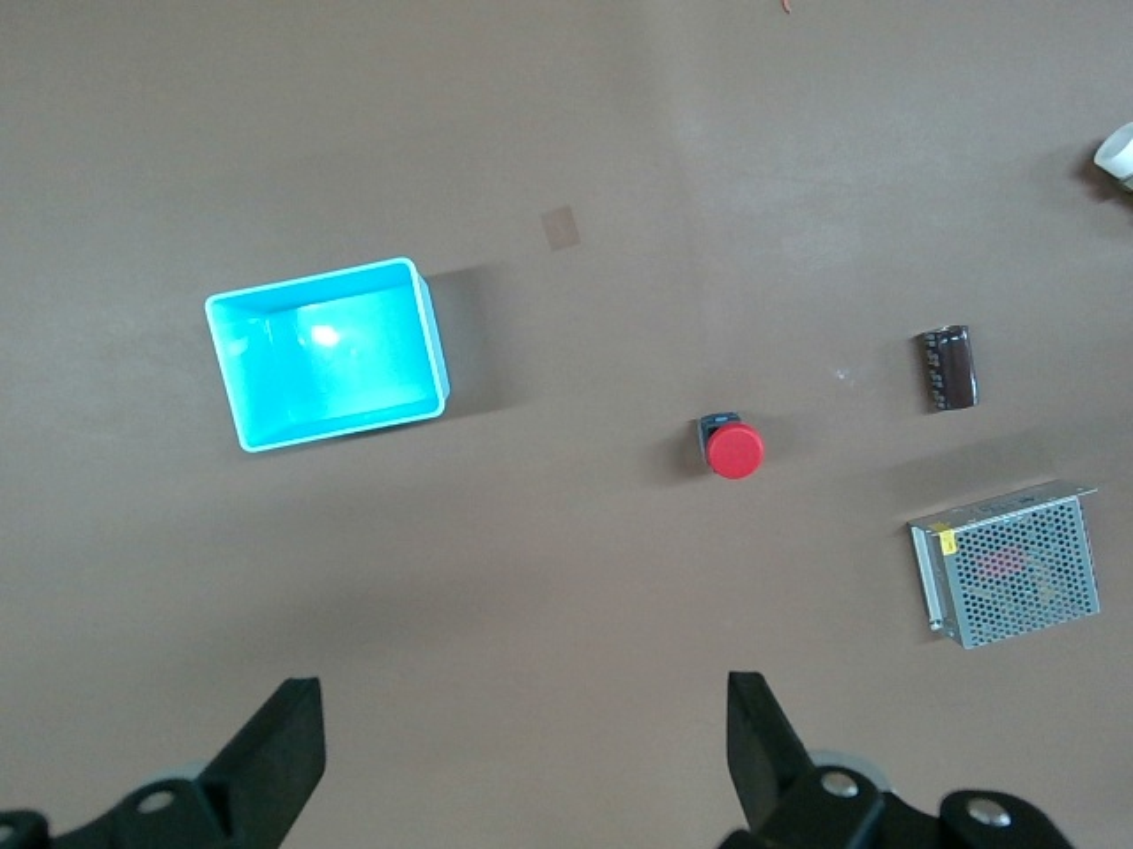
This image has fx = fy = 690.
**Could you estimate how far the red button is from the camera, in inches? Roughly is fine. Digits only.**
19

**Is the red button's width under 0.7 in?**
No.

